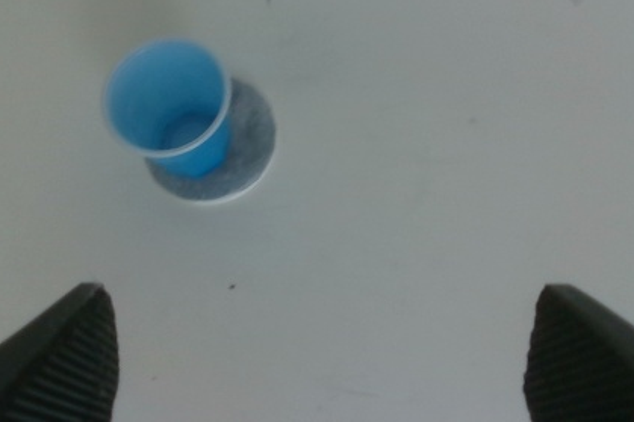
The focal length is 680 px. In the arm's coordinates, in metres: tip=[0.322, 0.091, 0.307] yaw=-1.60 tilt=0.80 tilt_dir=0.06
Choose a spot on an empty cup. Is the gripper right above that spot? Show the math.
Empty cup: pixel (164, 102)
Going straight down, the gripper lands: below the picture
Error right in the picture ≈ -0.107 m
Error up in the picture ≈ 0.192 m
Picture right, in the arm's axes = (cos(yaw), sin(yaw)) = (cos(-1.60), sin(-1.60)) = (-0.029, -1.000)
Picture up, in the arm's axes = (-sin(yaw), cos(yaw)) = (1.000, -0.029)
Move = error right * picture right + error up * picture up = -0.107 * (-0.029, -1.000) + 0.192 * (1.000, -0.029) = (0.195, 0.101) m
New position = tip + move = (0.322, 0.091) + (0.195, 0.101) = (0.517, 0.192) m
Distance to move = sqrt(0.195^2 + 0.101^2) = 0.220 m
Lined up (within 0.02 m)? 0.220 >= 0.02, so no
